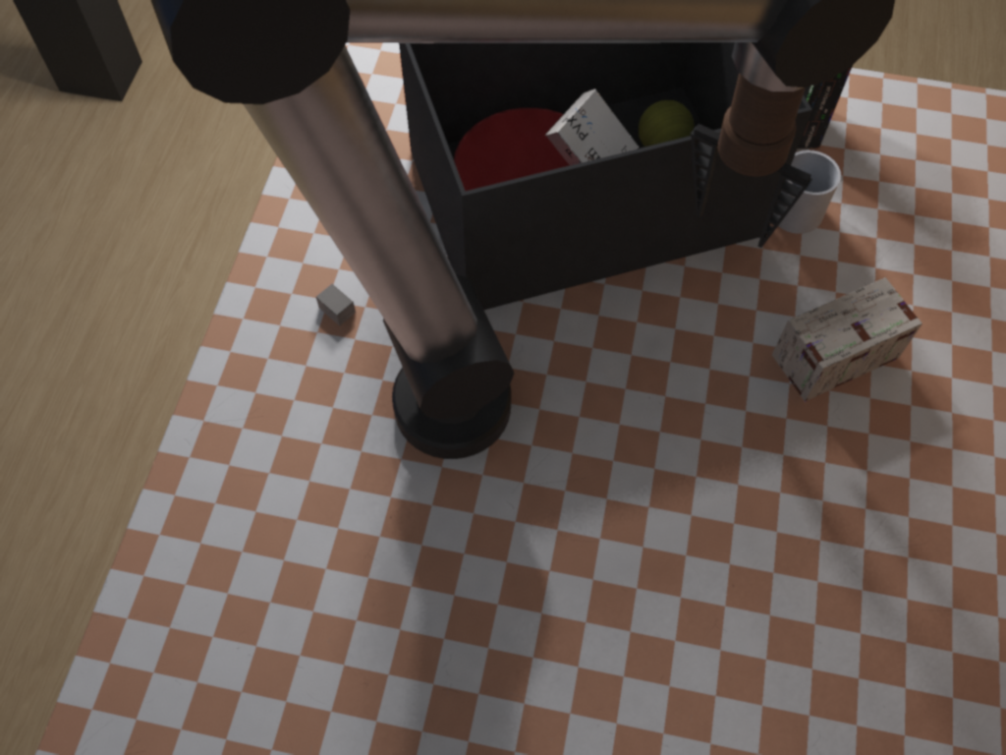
Query: From where this photo was taken, how far away is the block @ (x=335, y=304) (feet)? No need to be exact. Number only.
Result: 4
Query: Looking at this photo, what's the depth of the box @ (x=845, y=338) (feet)? No need to be exact. Number only.
Result: 4
Query: Order the spot at pixel (x=493, y=59) and the spot at pixel (x=186, y=249) by distance to the camera: which is closest?
Result: spot at pixel (x=493, y=59)
